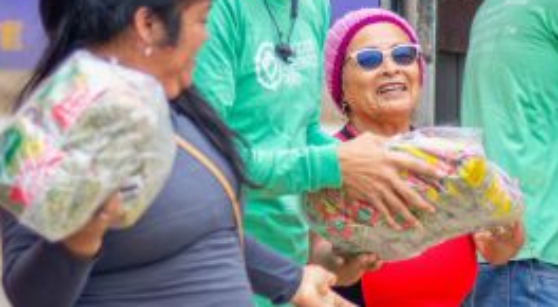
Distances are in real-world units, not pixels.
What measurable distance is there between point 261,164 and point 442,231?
424 millimetres

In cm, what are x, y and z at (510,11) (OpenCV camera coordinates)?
(53, -33, 520)

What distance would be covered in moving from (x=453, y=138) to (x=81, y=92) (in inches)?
49.2

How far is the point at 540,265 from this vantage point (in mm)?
5113

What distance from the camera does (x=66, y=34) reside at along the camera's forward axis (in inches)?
139

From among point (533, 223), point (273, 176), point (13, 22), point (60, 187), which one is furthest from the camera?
point (13, 22)

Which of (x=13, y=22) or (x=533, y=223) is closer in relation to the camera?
(x=533, y=223)

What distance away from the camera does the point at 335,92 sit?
15.6 feet

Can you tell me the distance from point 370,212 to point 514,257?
884mm

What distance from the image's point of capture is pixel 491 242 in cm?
464

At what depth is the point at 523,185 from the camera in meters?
5.11

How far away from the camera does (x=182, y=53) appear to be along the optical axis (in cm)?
345

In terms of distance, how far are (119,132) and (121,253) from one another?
338mm

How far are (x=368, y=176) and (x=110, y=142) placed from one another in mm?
1098

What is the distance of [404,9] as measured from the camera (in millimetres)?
5624

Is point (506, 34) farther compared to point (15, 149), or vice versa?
point (506, 34)

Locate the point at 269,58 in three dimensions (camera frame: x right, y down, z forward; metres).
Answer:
(-0.02, -0.18, 4.23)

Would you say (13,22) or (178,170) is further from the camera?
(13,22)

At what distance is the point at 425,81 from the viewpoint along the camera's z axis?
5.58m

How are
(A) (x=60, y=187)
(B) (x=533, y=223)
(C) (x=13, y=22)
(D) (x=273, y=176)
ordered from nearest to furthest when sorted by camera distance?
(A) (x=60, y=187)
(D) (x=273, y=176)
(B) (x=533, y=223)
(C) (x=13, y=22)

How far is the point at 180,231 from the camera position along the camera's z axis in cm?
344

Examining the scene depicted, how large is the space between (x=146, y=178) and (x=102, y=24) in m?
0.36

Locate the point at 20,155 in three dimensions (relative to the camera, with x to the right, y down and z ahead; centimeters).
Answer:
(-36, 0, 310)
